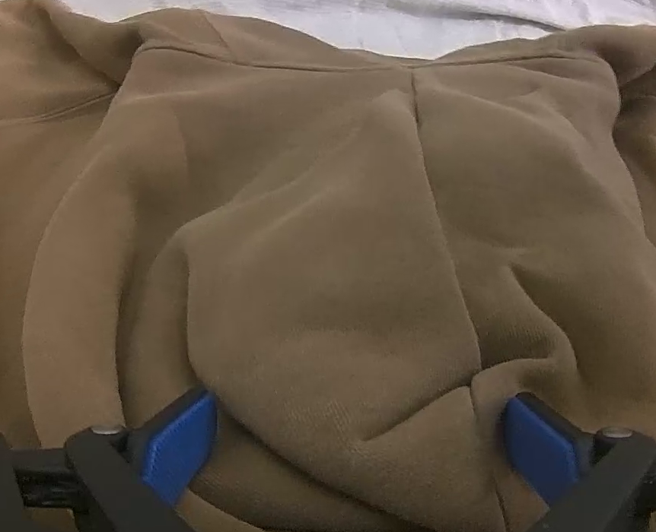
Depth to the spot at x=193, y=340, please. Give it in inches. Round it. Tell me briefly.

The spot at x=193, y=340 sits 7 inches from the camera.

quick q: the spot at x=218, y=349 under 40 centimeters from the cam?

yes

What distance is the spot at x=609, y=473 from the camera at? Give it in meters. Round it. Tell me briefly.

From the viewpoint of this photo, the spot at x=609, y=473 is 0.08 meters away.

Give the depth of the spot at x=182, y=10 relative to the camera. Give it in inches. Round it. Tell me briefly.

The spot at x=182, y=10 has a depth from the camera of 14 inches.

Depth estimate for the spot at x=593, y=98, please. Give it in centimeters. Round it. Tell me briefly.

The range from the camera to the spot at x=593, y=98 is 29 centimeters.

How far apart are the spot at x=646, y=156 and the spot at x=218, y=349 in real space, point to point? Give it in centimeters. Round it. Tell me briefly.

A string stretched from the spot at x=646, y=156 to the spot at x=218, y=349 would measure 33 centimeters.

